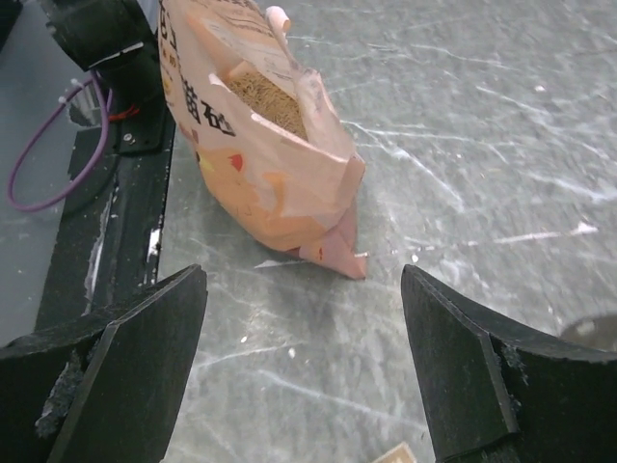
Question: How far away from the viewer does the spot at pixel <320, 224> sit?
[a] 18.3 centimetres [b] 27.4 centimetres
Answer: b

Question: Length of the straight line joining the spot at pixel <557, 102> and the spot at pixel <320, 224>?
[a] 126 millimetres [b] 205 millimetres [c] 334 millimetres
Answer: c

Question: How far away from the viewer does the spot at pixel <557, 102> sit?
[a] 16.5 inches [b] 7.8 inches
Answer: a

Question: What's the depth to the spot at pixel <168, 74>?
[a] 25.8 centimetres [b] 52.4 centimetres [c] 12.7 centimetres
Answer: a

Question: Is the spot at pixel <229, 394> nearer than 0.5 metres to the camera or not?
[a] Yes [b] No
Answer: a

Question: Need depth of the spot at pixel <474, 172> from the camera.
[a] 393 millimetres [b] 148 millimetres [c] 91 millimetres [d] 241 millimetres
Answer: a

